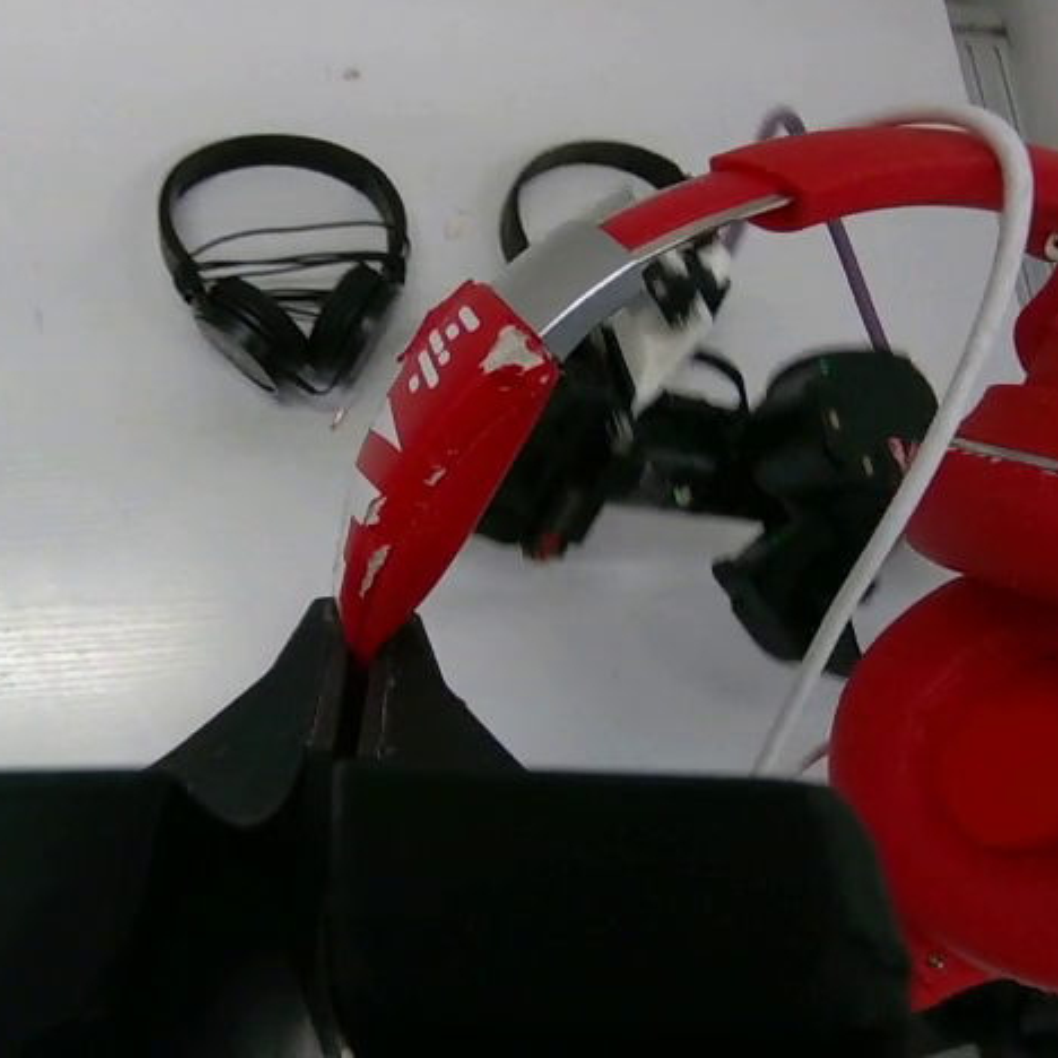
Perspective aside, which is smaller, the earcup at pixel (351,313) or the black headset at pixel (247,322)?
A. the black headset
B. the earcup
B.

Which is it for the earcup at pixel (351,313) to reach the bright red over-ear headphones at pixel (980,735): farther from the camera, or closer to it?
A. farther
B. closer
B.

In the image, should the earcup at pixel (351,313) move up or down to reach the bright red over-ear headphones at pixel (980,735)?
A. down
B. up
A.

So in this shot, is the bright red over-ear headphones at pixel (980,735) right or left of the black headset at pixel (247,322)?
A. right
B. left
A.

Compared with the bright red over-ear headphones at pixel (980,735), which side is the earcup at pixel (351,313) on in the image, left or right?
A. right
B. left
B.

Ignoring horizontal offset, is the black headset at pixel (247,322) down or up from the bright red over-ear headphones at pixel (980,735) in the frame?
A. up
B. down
A.

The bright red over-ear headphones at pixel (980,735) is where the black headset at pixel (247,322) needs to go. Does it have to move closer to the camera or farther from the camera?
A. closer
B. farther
A.

